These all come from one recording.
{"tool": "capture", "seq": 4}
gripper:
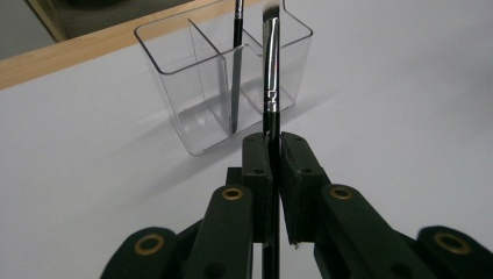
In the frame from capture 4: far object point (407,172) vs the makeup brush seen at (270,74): point (407,172)
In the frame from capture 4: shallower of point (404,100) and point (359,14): point (404,100)
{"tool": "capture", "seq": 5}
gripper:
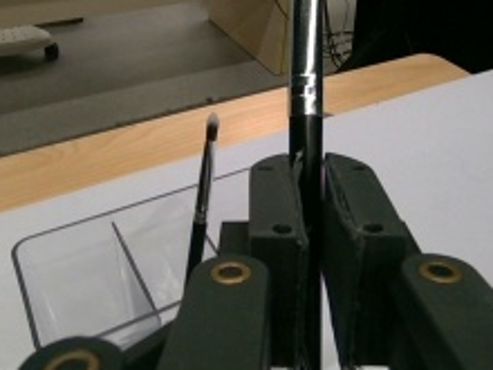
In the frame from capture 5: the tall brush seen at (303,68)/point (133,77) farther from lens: point (133,77)
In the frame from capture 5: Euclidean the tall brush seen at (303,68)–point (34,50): 1861 millimetres
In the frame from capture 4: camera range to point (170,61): 199 millimetres
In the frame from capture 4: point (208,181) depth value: 224 millimetres
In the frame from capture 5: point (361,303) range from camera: 79 millimetres
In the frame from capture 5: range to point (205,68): 1815 millimetres
